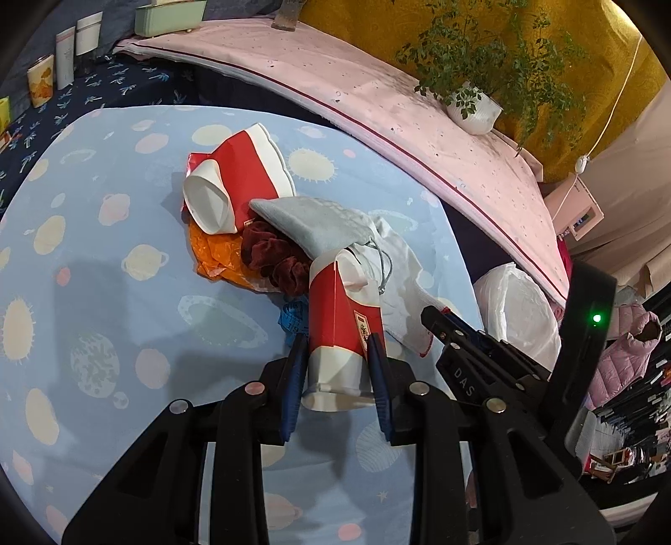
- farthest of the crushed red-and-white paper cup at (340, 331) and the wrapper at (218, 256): wrapper
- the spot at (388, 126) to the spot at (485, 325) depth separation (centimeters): 7.5
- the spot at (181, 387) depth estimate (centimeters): 14.6
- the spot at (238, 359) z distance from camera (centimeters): 17.3
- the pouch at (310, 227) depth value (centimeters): 17.9
